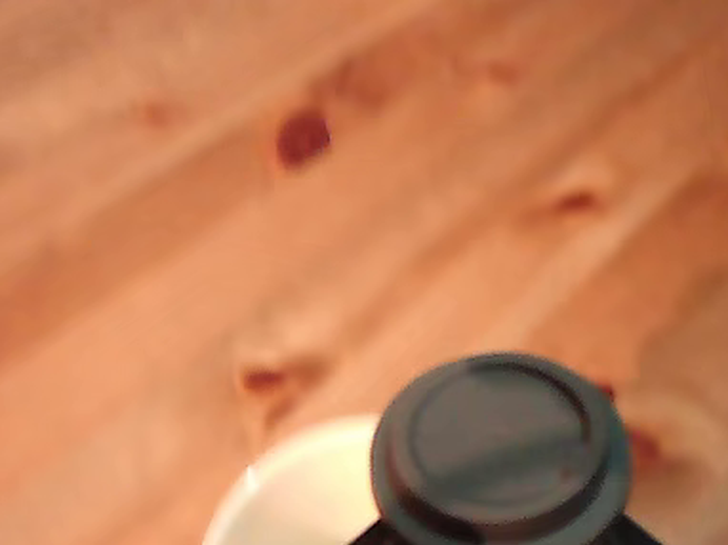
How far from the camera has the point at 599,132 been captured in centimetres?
43.5

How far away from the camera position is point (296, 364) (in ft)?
1.14

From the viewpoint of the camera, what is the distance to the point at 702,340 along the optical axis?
0.34 meters

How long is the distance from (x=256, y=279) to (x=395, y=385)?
0.08 metres

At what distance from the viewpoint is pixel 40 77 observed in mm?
477

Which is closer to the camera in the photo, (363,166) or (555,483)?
(555,483)

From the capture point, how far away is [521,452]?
11.1 cm

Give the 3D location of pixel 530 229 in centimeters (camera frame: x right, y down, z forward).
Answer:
(7.7, -2.0, 39.2)

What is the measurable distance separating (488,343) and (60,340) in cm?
17.2

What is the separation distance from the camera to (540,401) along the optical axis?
0.12 metres

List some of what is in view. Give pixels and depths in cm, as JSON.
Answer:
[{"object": "capsule", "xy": [502, 471], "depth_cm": 10.9}]

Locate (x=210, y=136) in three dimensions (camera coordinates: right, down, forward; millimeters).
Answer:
(-74, -66, 442)

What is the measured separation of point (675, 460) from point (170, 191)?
25.6 cm

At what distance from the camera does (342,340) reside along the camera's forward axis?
0.35m

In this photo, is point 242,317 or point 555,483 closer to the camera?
point 555,483

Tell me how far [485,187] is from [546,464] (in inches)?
12.28

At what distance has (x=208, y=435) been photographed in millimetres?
328

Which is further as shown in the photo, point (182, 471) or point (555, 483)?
point (182, 471)
